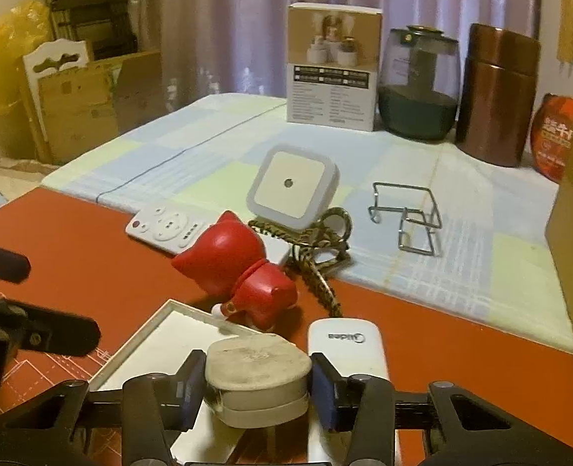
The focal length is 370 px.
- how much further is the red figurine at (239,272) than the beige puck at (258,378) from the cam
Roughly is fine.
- roughly 9 centimetres
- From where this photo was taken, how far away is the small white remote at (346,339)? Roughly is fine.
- roughly 19 centimetres
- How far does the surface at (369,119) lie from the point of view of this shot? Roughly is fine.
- roughly 52 centimetres
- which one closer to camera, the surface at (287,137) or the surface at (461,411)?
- the surface at (461,411)
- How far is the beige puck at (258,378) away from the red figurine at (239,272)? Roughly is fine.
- roughly 10 centimetres
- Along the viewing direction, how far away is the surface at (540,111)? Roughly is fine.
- roughly 44 centimetres
